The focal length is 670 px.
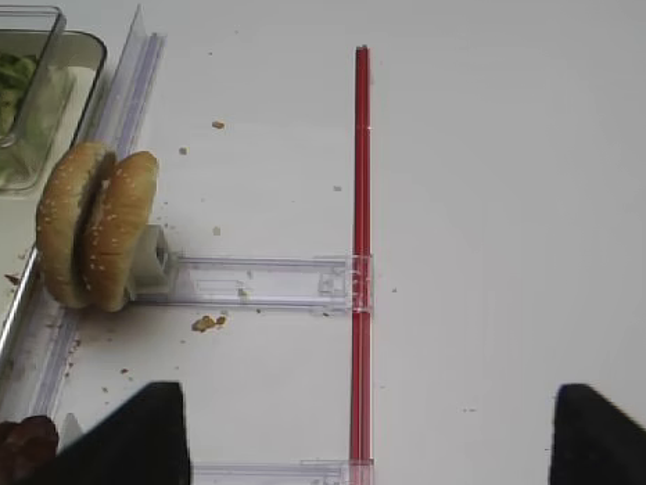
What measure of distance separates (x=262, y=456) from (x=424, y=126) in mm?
258

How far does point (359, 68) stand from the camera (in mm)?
522

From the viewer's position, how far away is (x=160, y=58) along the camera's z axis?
1.744ft

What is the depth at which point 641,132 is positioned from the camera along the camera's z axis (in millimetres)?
478

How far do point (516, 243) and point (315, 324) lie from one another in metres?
0.14

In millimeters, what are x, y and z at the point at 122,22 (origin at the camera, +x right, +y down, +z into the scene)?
(-160, -176, 561)

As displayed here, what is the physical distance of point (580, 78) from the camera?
513 millimetres

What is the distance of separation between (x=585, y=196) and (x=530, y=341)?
0.12 meters

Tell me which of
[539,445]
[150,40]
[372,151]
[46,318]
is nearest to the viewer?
[539,445]

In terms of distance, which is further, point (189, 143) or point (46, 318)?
point (189, 143)

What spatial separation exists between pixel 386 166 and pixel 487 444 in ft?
0.65

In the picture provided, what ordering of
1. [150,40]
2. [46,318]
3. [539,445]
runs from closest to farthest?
1. [539,445]
2. [46,318]
3. [150,40]

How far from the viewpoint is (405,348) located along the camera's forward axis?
381 millimetres

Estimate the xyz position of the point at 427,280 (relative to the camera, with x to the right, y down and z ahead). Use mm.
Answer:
(64, 23, 406)

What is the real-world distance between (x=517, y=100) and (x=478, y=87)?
3.1cm

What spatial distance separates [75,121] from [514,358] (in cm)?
33.4

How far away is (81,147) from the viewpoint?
14.05 inches

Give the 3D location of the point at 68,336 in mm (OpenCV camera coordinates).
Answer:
(-141, 52, 391)

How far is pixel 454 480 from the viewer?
33.8 centimetres

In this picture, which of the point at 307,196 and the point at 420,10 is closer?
the point at 307,196

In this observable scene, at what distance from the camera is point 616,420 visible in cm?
9.7

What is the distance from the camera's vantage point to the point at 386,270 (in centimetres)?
41.1

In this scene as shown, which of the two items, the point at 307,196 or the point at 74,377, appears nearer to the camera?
the point at 74,377
